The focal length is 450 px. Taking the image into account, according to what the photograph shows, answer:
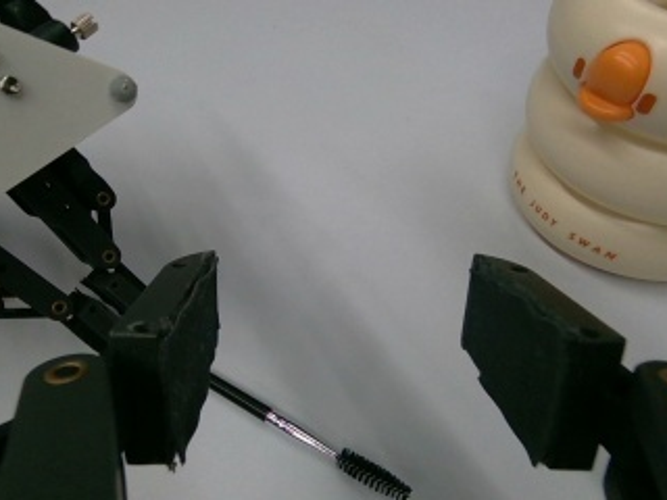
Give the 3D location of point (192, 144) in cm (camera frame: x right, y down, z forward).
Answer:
(-8.7, -6.5, 27.2)

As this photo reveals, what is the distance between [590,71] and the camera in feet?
0.45

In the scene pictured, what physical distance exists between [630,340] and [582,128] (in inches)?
3.19

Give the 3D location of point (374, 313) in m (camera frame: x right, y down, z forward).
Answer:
(0.017, 0.027, 0.193)

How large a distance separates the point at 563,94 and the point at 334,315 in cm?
11.8

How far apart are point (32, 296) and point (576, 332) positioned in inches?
6.04

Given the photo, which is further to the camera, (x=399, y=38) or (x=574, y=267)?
(x=399, y=38)

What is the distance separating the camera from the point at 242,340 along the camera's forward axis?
193 millimetres

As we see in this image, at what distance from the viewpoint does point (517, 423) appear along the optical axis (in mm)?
83

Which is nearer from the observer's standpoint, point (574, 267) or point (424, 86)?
point (574, 267)

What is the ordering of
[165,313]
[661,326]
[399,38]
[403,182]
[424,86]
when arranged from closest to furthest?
[165,313], [661,326], [403,182], [424,86], [399,38]

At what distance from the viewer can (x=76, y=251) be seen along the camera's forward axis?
0.527 ft

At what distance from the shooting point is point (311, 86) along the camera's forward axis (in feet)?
0.95

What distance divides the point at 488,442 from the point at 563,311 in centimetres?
10.1

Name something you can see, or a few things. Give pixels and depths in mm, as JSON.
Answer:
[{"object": "cream ringed holder", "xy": [638, 157], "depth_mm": 146}]

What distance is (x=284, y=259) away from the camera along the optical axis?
0.21 metres

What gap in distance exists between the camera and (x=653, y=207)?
152 millimetres

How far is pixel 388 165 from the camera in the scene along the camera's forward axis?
0.794ft
